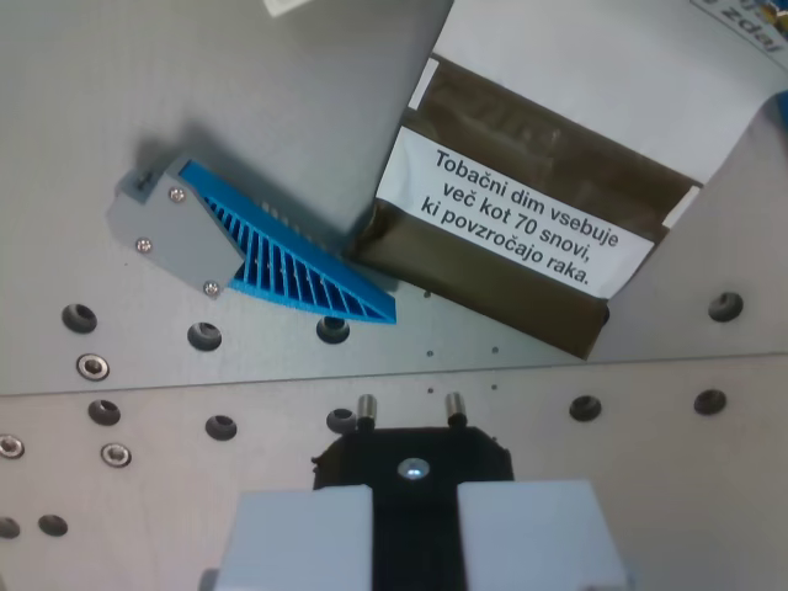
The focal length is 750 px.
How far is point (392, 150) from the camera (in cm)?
36.6
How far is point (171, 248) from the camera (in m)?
0.343
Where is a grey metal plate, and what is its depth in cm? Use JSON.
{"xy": [288, 104], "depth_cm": 35.6}
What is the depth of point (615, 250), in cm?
37.9
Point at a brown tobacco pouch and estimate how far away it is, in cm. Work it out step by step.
Pixel: (518, 214)
Endpoints: (391, 156), (634, 271)
Size in the image = sqrt((634 - 391)^2 + (271 - 156)^2) = 269 px
Actual size: about 14.0 cm
Depth = focal length * actual size / size in the image = 750 * 14.0 / 269 = 39.0 cm
